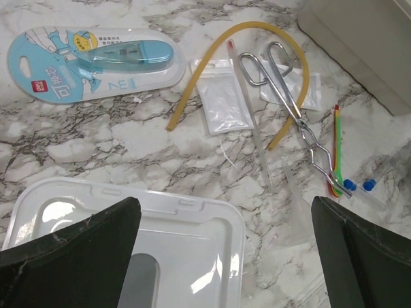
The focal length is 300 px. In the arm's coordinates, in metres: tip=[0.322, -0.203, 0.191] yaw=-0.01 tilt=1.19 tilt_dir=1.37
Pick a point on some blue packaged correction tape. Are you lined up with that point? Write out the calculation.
Blue packaged correction tape: at (96, 57)
Where the gripper would land, going straight down: (162, 226)
Error right in the picture: about -0.079 m
Error up in the picture: about 0.160 m
Picture right, in the arm's axes = (cos(yaw), sin(yaw)) = (cos(-0.01), sin(-0.01)) = (1.000, -0.010)
Picture up, in the arm's axes = (-sin(yaw), cos(yaw)) = (0.010, 1.000)
Move = error right * picture right + error up * picture up = -0.079 * (1.000, -0.010) + 0.160 * (0.010, 1.000) = (-0.077, 0.161) m
New position = tip + move = (0.322, -0.203) + (-0.077, 0.161) = (0.245, -0.042) m
Distance to move = sqrt((-0.077)^2 + 0.161^2) = 0.178 m
Lined up (within 0.02 m)? 0.178 >= 0.02, so no
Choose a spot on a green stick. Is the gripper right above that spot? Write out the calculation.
Green stick: at (339, 145)
Where the gripper would land, going straight down: (162, 226)
Error right in the picture: about 0.246 m
Error up in the picture: about 0.122 m
Picture right, in the arm's axes = (cos(yaw), sin(yaw)) = (cos(-0.01), sin(-0.01)) = (1.000, -0.010)
Picture up, in the arm's axes = (-sin(yaw), cos(yaw)) = (0.010, 1.000)
Move = error right * picture right + error up * picture up = 0.246 * (1.000, -0.010) + 0.122 * (0.010, 1.000) = (0.247, 0.120) m
New position = tip + move = (0.322, -0.203) + (0.247, 0.120) = (0.569, -0.083) m
Distance to move = sqrt(0.247^2 + 0.120^2) = 0.275 m
Lined up (within 0.02 m)? 0.275 >= 0.02, so no
